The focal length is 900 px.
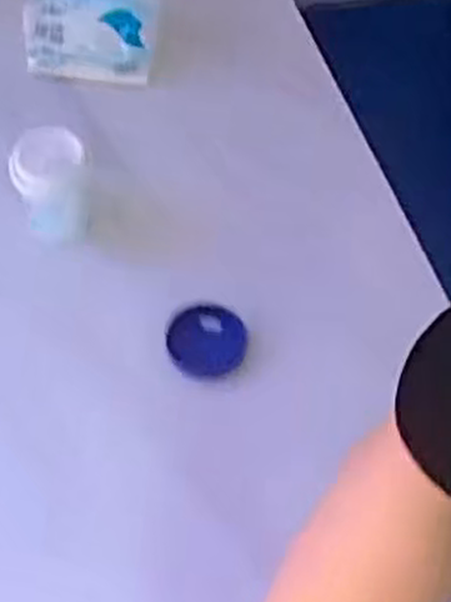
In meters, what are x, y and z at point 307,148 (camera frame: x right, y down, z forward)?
(0.070, -0.131, 0.766)

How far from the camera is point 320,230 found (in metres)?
0.723

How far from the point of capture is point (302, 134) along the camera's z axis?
0.780m

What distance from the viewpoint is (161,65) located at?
2.875 feet

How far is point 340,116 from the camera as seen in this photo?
31.17 inches

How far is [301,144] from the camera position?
768 millimetres

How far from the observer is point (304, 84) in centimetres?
82.5

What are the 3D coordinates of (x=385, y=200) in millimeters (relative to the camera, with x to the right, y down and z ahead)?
(131, -83, 745)

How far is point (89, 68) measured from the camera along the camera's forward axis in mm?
756

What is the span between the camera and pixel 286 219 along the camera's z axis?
2.386ft

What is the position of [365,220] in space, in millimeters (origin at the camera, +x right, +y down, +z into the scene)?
(112, -66, 734)

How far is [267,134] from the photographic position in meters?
0.777
